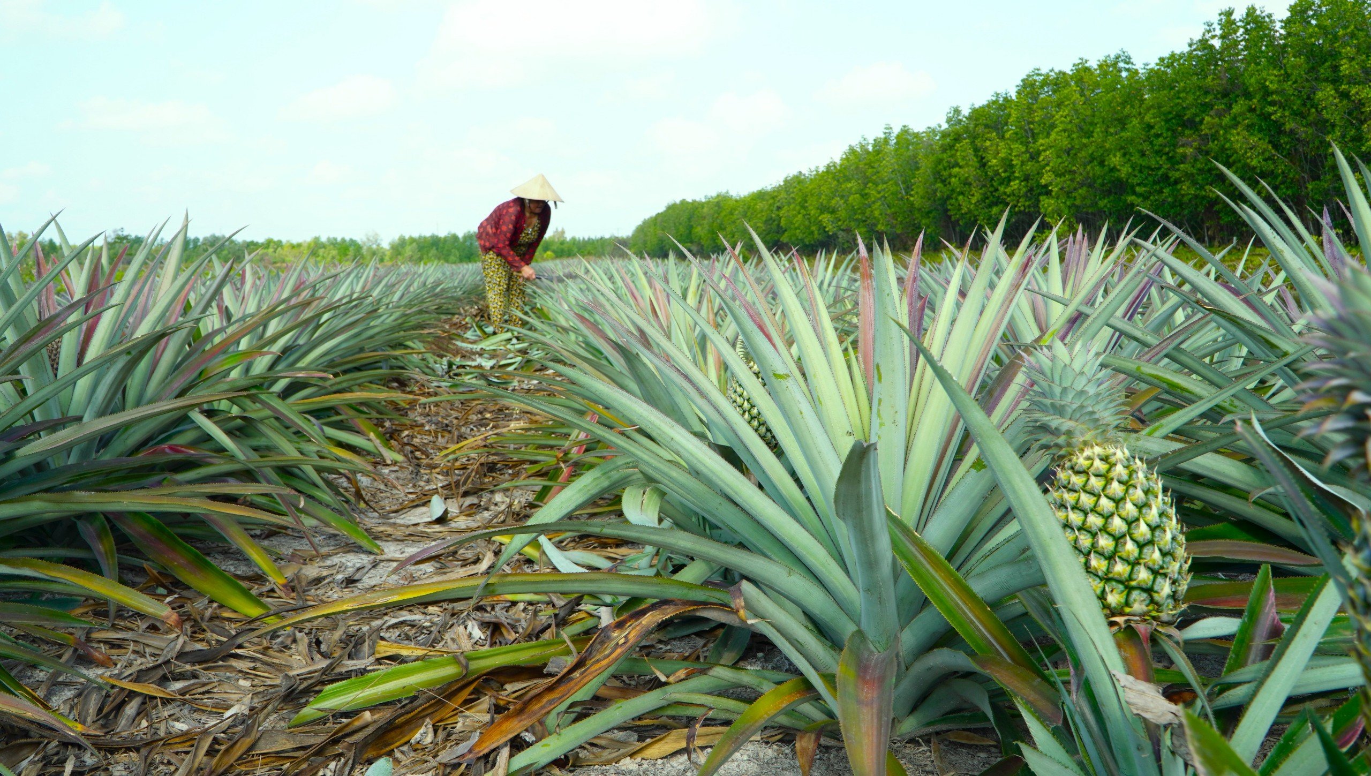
Prompt: How far is the surface at (115, 652) beyond the young green pineapple at (1107, 488) as seen from the camera? Measure in inches. A rough figure will do. Format: JSON
Response: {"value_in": 11}

Prompt: Which is farther from the spot the photo was taken from, the surface at (821, 549) or the surface at (1124, 580)? Format: JSON
Response: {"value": "surface at (821, 549)"}

Prompt: Between the pineapple crown leaves at (1071, 400) and the young green pineapple at (1107, 488), how far is it? Measure in inches. A rough figure will do. Format: JSON
Response: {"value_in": 3}

Prompt: Say the depth of the pineapple crown leaves at (1071, 400). Measure in inches. A rough figure will do. Format: JSON
Response: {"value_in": 27}

Prompt: How much distance separates the camera from the surface at (1154, 557)? Measure in inches. A rough figure will do. Format: JSON
Response: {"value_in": 26}

Prompt: Give an estimate of the distance between the surface at (115, 652) and the surface at (1154, 557). Measure in inches. A rough figure will do. Format: JSON
Response: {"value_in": 40}

